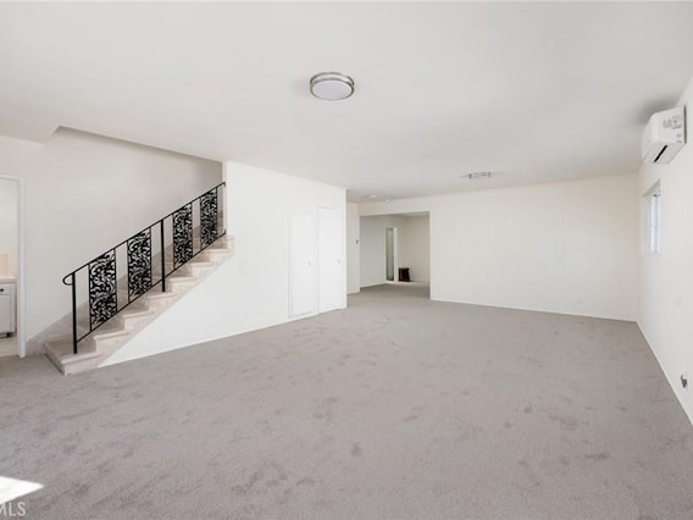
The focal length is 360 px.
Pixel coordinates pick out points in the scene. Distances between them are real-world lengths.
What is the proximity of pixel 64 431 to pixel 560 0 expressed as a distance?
4.02m

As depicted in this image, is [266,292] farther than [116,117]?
Yes

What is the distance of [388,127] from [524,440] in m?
2.96

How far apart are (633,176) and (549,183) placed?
4.09 ft

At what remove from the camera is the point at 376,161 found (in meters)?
5.11

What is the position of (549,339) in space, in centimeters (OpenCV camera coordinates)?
(277, 109, 489)

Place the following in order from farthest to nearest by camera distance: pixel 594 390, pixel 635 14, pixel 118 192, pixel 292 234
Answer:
pixel 292 234, pixel 118 192, pixel 594 390, pixel 635 14

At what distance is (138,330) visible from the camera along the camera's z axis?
13.7ft

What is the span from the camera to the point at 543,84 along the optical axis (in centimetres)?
275

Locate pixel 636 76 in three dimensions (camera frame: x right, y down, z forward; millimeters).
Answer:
(2108, -1337, 2615)

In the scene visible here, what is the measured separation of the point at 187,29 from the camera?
2031mm

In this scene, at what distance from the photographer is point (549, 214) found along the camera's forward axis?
690 cm

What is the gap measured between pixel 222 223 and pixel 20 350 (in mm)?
3008

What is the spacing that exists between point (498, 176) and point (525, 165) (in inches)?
29.8

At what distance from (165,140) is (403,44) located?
124 inches

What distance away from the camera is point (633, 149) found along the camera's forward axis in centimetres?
456

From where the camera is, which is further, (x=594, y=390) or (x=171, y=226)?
(x=171, y=226)

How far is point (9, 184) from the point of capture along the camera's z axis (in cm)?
546

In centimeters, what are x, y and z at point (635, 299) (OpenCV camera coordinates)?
(485, 67, 604)

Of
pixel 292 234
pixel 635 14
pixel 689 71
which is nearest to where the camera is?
pixel 635 14

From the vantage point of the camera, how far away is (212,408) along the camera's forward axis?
283cm

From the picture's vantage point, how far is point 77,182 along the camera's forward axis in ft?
15.7

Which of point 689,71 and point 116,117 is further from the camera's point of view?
point 116,117
